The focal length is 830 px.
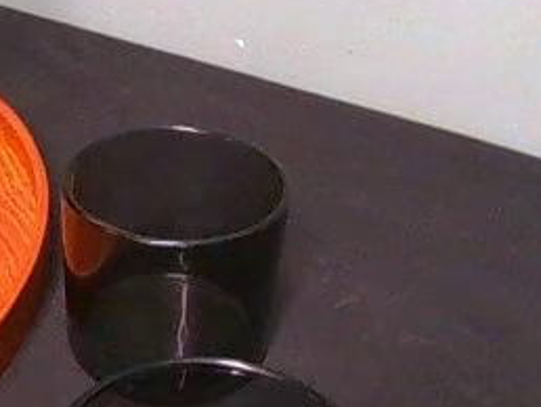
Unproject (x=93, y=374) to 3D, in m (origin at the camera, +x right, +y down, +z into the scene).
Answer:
(-0.054, 0.052, 0.247)

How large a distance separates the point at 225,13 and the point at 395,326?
0.762ft

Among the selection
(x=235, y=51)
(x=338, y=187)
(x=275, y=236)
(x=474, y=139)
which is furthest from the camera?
(x=235, y=51)

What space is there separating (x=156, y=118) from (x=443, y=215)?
0.469 ft

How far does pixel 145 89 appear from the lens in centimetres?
42.8

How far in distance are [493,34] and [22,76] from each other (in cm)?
23.4

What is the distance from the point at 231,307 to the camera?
0.759 ft

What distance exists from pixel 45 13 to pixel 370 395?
0.353 meters

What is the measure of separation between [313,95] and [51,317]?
216 mm

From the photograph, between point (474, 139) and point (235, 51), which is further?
point (235, 51)

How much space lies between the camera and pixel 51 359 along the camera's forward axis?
251 mm

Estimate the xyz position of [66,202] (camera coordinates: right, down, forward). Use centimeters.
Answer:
(-5.8, 0.0, 22.8)

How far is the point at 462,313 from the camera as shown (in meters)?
0.295

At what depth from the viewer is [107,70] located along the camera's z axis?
1.461 ft

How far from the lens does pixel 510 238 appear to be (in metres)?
0.341

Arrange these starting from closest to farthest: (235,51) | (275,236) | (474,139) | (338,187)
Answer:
(275,236) < (338,187) < (474,139) < (235,51)

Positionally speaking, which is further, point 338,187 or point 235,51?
point 235,51

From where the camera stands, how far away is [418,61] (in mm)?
420

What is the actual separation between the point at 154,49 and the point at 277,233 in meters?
0.268

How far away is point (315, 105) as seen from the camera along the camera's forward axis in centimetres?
42.8

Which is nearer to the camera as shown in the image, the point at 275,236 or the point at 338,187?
the point at 275,236

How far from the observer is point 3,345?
0.242 metres

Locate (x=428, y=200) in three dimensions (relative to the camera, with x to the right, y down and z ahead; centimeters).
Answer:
(6.6, -0.1, 36.0)
